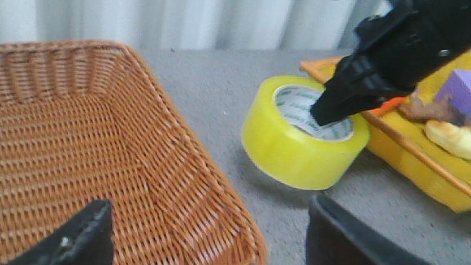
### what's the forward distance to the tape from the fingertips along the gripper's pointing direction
22.8 centimeters

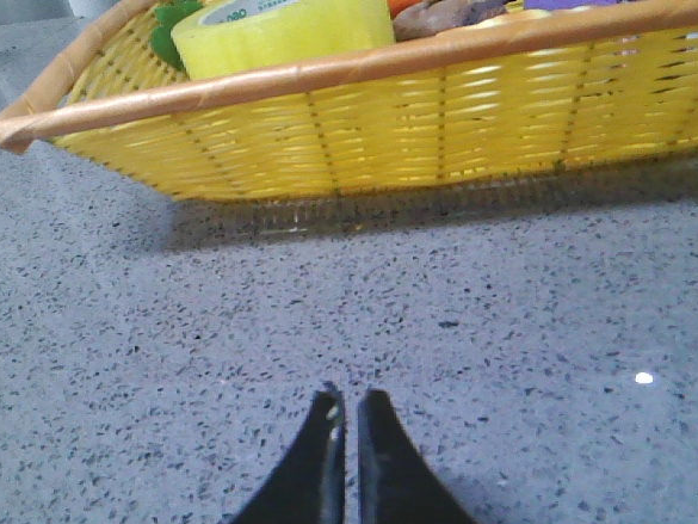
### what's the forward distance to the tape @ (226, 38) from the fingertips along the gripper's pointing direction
19.1 centimeters

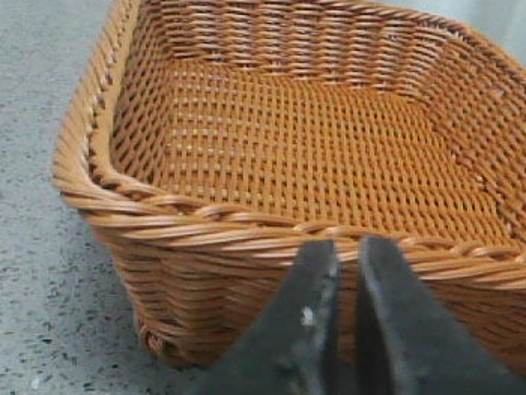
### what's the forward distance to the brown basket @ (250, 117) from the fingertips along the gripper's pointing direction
28.3 centimeters

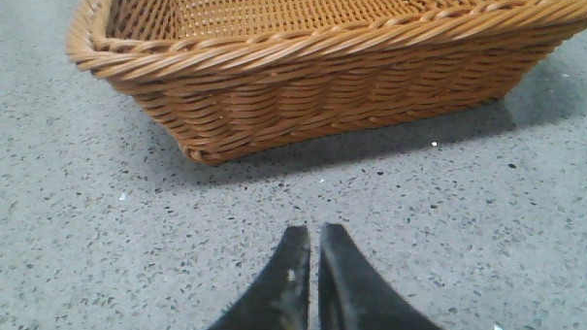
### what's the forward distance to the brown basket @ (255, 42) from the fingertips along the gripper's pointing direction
7.8 centimeters

